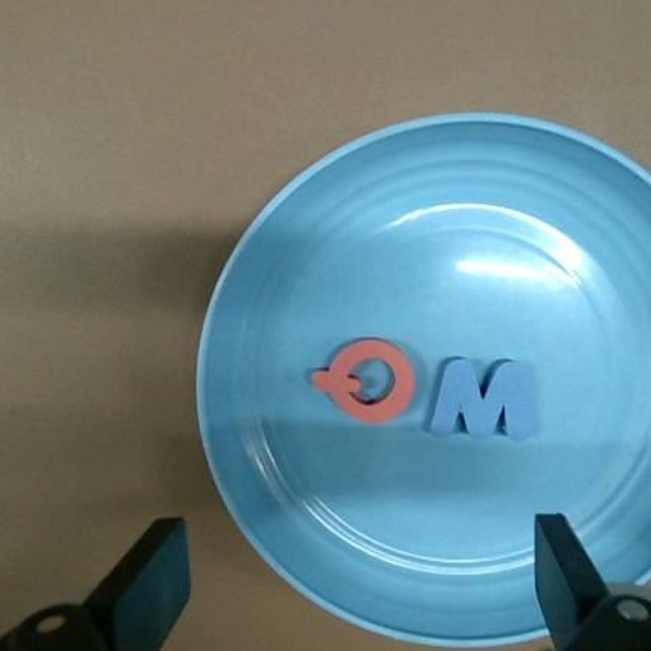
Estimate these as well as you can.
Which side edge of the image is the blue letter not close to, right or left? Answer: Left
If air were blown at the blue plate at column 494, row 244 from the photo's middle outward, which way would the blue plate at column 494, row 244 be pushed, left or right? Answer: Right
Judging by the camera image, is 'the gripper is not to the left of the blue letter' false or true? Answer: False
